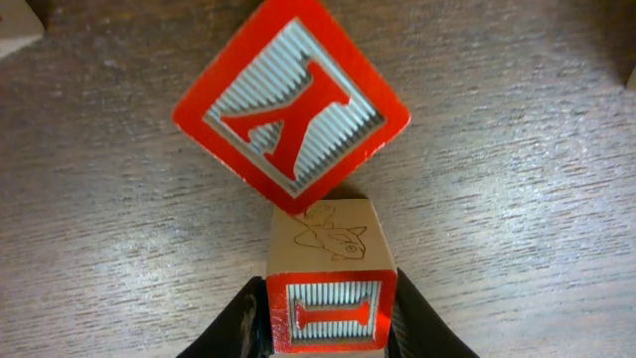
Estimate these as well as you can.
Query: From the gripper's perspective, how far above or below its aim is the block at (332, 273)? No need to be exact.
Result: Up 2 centimetres.
